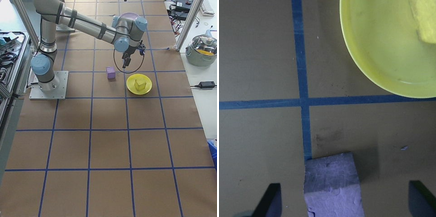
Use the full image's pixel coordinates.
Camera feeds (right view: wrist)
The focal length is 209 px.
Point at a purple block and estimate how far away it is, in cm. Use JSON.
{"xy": [334, 185], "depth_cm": 22.3}
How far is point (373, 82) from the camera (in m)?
0.24
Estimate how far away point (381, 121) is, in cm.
25.8
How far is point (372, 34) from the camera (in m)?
0.22
